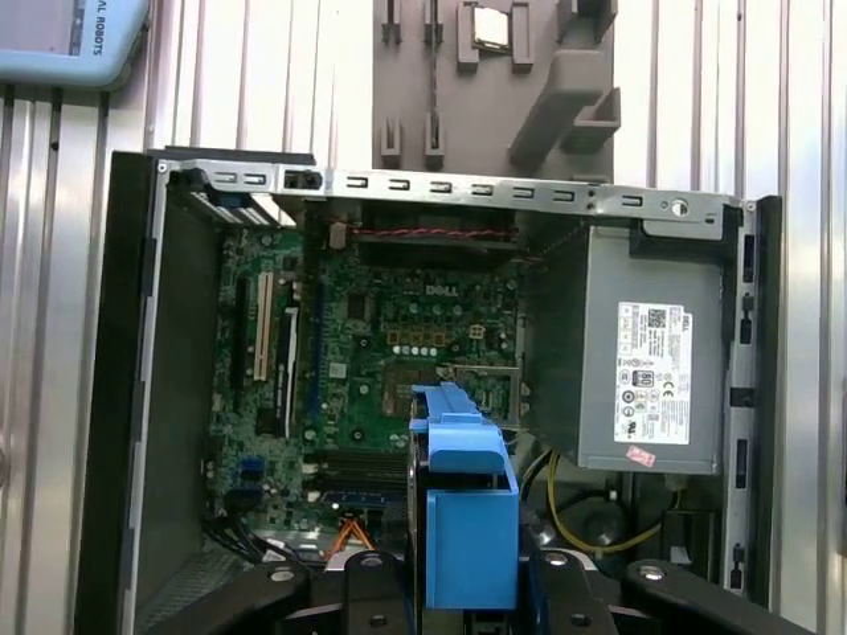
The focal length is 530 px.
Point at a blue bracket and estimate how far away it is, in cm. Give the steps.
Position in the image: (471, 521)
Endpoints: (426, 500), (517, 492)
Size in the image = sqrt((517 - 426)^2 + (500 - 492)^2) = 91 px
Physical size: about 2.1 cm
Distance = focal length * physical size / size in the image = 530 * 2.1 / 91 = 12.2 cm
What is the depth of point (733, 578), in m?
0.28
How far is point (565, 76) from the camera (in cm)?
31.1
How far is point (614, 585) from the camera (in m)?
0.11
